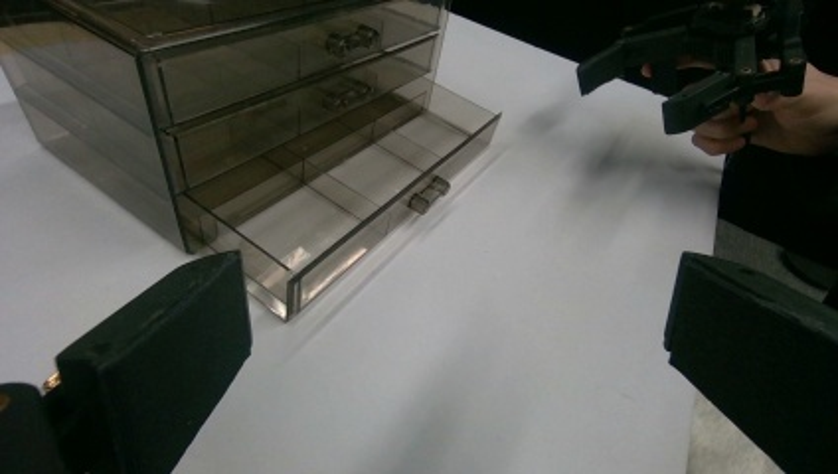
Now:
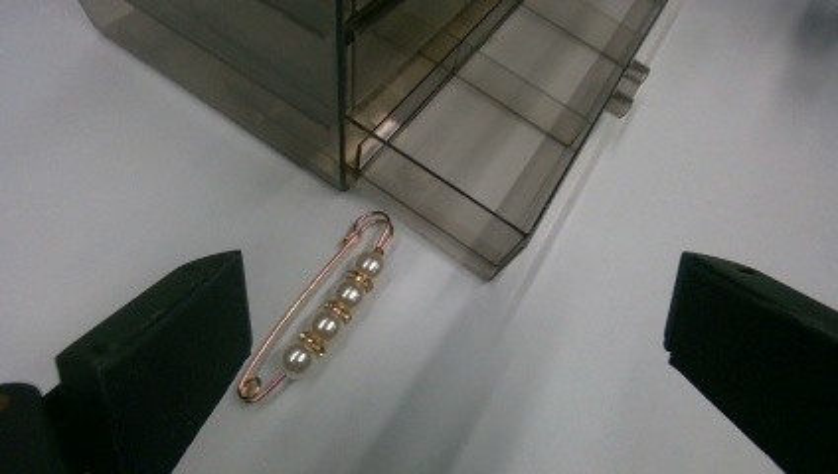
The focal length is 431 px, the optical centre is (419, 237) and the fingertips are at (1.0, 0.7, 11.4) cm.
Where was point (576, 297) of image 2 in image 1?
[359, 338]
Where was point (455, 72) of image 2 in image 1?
[306, 182]
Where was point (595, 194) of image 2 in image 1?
[397, 267]
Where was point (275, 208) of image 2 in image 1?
[133, 265]
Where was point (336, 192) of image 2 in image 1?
[185, 254]
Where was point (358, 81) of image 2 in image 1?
[192, 169]
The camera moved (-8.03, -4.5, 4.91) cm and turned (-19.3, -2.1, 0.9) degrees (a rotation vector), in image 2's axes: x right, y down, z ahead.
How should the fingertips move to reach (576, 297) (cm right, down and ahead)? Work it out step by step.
In image 1: (359, 338)
Lens distortion: small
With the camera's turn undone = (359, 338) rotated by (19.3, 2.1, -0.9) degrees = (377, 192)
Shift in x = 377 − 576 = -199 px
Pixels from centre = 377 − 419 = -42 px
Depth = (focal length × move right − pixels from centre × move ahead) / shift = (431 × (-8.03) − (-42) × 4.91) / (-199) = (-3460.93 − (-206.22)) / (-199) = -3254.71 / (-199) = 16.4 cm
Right of the camera = (x − centre x) × depth / focal length = (576 − 419) × 16.4 / 431 = 6.0 cm
Down from the camera = (y − centre y) × depth / focal length = (297 − 237) × 16.4 / 431 = 2.3 cm
From the fingertips = (right, down, depth) − fingertips = (6.0, 2.3, 16.4) − (1.0, 0.7, 11.4) = (5.0, 1.6, 5.0) cm
If I closed now, would that point be between the fingertips? no
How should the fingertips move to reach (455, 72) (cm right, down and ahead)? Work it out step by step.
In image 1: (306, 182)
Lens distortion: small
With the camera's turn undone = (306, 182) rotated by (19.3, 2.1, -0.9) degrees = (310, 25)
Shift in x = 310 − 455 = -145 px
Pixels from centre = 310 − 419 = -109 px
Depth = (focal length × move right − pixels from centre × move ahead) / shift = (431 × (-8.03) − (-109) × 4.91) / (-145) = (-3460.93 − (-535.19)) / (-145) = -2925.74 / (-145) = 20.2 cm
Right of the camera = (x − centre x) × depth / focal length = (455 − 419) × 20.2 / 431 = 1.7 cm
Down from the camera = (y − centre y) × depth / focal length = (72 − 237) × 20.2 / 431 = -7.7 cm
From the fingertips = (right, down, depth) − fingertips = (1.7, -7.7, 20.2) − (1.0, 0.7, 11.4) = (0.7, -8.4, 8.8) cm
If I closed now, would that point be between the fingertips? no
